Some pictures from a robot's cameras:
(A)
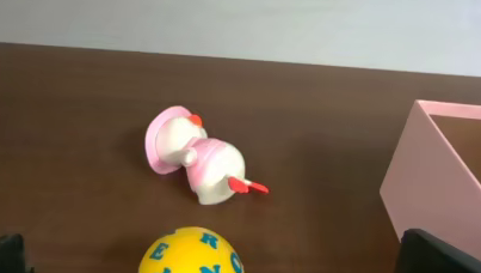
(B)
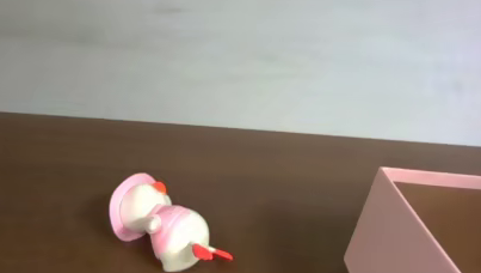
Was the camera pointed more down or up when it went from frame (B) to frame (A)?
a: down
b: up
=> a
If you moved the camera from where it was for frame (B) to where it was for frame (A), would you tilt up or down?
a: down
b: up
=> a
